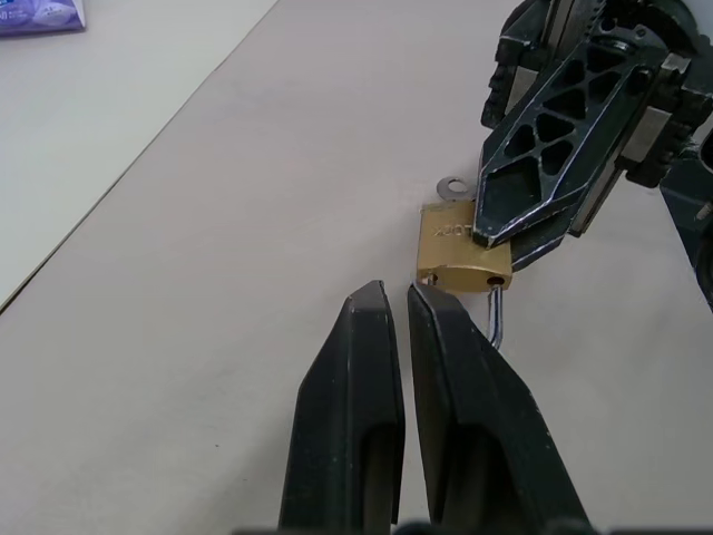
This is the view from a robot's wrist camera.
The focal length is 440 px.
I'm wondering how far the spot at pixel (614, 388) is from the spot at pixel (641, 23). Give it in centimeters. 14.6 centimeters
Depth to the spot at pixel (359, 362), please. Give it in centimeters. 6.7 centimeters
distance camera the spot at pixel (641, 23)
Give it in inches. 5.0 inches
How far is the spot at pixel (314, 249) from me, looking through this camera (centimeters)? 23.8 centimeters
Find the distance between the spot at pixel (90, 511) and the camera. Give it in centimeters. 14.7 centimeters
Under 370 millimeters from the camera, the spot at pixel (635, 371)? yes
